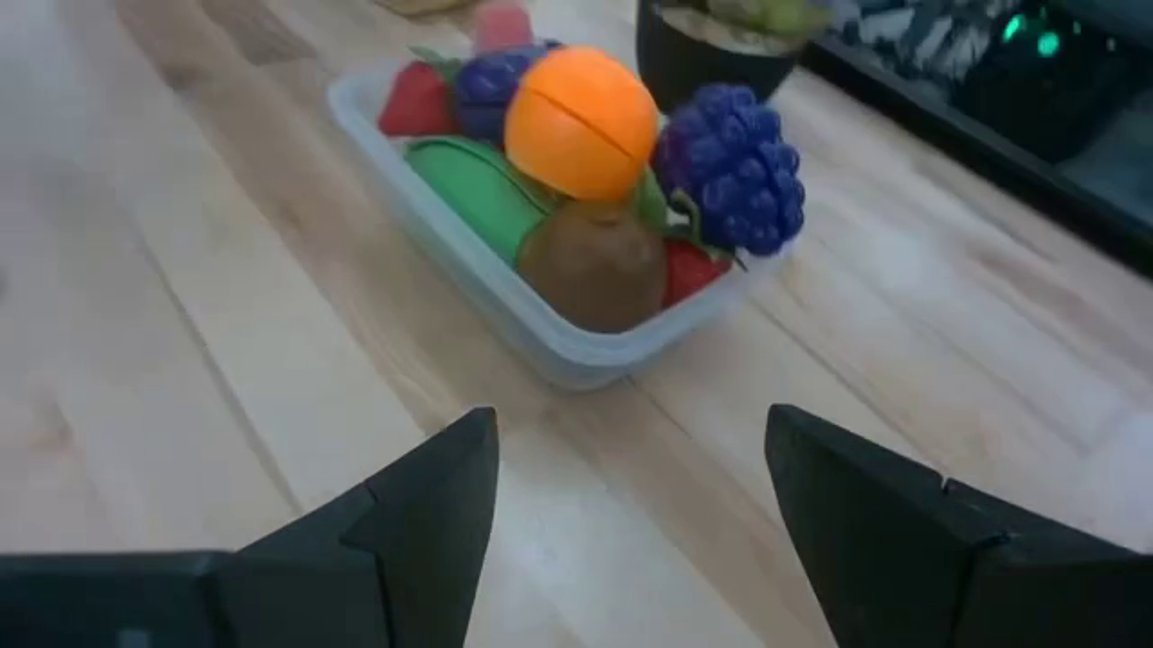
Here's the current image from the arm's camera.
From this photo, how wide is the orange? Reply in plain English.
I'd estimate 1.9 inches.
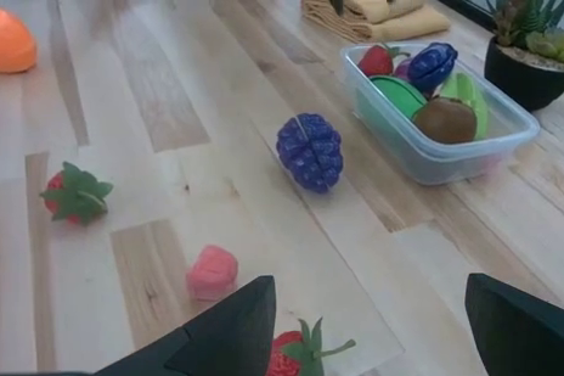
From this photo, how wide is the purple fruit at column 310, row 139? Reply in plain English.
I'd estimate 2.3 inches.
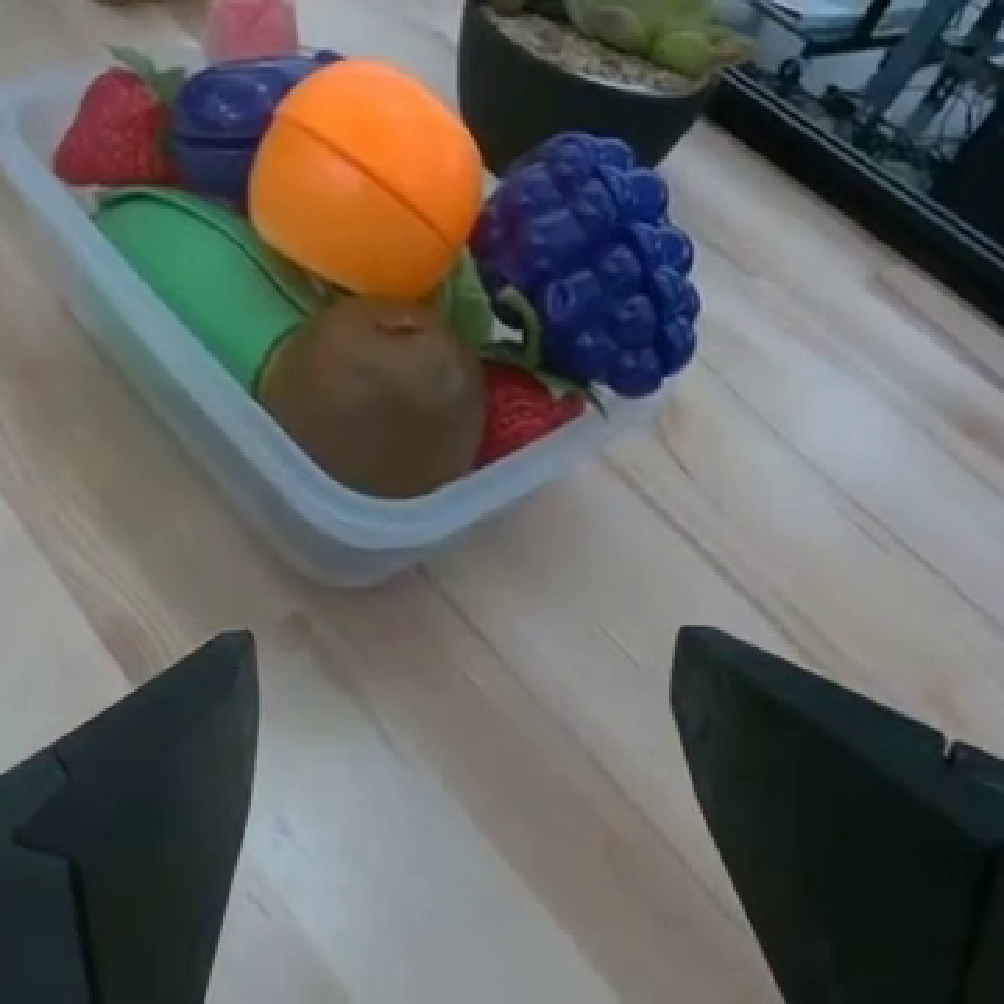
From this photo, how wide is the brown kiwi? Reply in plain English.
I'd estimate 1.8 inches.
